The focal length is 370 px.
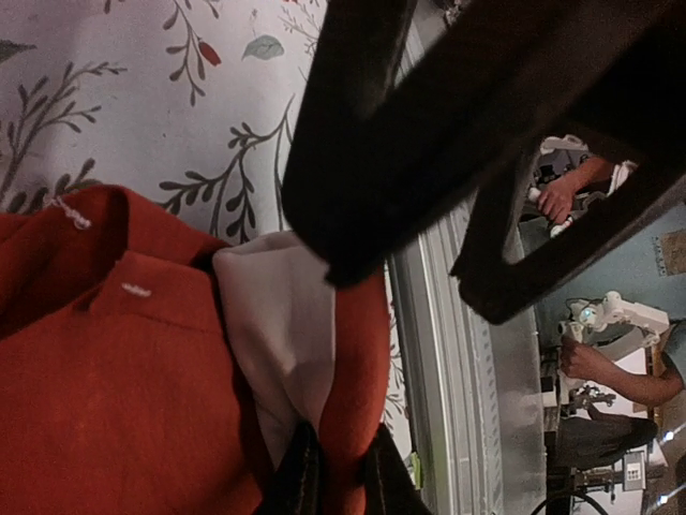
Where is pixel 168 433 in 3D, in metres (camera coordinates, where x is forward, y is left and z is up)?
(0.064, 0.036, -0.038)

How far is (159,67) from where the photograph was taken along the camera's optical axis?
0.294ft

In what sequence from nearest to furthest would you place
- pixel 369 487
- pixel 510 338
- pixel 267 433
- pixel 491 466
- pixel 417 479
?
pixel 369 487 < pixel 267 433 < pixel 417 479 < pixel 491 466 < pixel 510 338

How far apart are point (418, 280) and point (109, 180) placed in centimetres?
17.5

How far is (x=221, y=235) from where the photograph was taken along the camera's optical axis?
0.10 meters

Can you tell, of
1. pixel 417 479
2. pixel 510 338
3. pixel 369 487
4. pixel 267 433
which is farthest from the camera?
pixel 510 338

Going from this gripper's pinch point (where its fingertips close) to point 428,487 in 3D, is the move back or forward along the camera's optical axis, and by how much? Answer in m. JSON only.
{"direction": "forward", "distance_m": 0.098}

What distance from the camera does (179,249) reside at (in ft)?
0.24

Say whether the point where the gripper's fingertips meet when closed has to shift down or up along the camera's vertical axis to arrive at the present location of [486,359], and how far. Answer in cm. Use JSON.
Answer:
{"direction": "down", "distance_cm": 3.8}

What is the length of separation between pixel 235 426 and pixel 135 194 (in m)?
0.06

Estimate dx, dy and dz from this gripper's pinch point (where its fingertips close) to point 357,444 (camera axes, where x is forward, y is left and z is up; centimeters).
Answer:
(-2.1, -0.3, 1.0)

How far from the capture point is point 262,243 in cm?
8.2

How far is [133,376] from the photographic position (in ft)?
0.20

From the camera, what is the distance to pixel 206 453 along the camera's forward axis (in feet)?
0.23

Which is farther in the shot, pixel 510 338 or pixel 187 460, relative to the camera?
pixel 510 338

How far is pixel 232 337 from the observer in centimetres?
8.1

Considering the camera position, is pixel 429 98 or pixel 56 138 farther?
pixel 56 138

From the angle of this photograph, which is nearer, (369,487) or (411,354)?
(369,487)

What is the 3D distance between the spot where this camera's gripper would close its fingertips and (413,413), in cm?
12.5

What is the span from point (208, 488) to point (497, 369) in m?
0.31

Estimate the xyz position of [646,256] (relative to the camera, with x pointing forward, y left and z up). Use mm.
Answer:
(720, -798, -12)

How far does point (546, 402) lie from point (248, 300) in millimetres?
758

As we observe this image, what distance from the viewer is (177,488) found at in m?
0.06

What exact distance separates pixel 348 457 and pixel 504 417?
1.022 ft

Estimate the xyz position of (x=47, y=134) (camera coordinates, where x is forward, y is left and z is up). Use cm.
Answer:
(6.1, 6.6, 2.7)

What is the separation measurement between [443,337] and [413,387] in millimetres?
37

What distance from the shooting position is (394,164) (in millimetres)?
36
